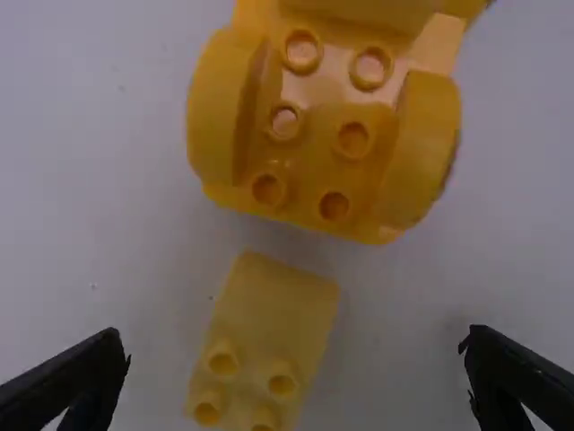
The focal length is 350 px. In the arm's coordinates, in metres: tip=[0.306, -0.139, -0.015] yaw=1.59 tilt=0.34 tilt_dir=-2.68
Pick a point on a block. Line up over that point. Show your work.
Block: at (275, 310)
Where the gripper would land: (298, 340)
Error right in the image ~ -0.007 m
Error up in the image ~ 0.007 m
Image right, in the arm's axes = (cos(yaw), sin(yaw)) = (cos(1.59), sin(1.59)) = (-0.019, 1.000)
Image up, in the arm's axes = (-sin(yaw), cos(yaw)) = (-1.000, -0.019)
Move = error right * image right + error up * image up = -0.007 * (-0.019, 1.000) + 0.007 * (-1.000, -0.019) = (-0.007, -0.007) m
Goal = tip + move = (0.306, -0.139) + (-0.007, -0.007) = (0.299, -0.146) m
Distance to move = sqrt((-0.007)**2 + (-0.007)**2) = 0.010 m
Lined up before the move (within 0.02 m)? 0.010 < 0.02, so yes
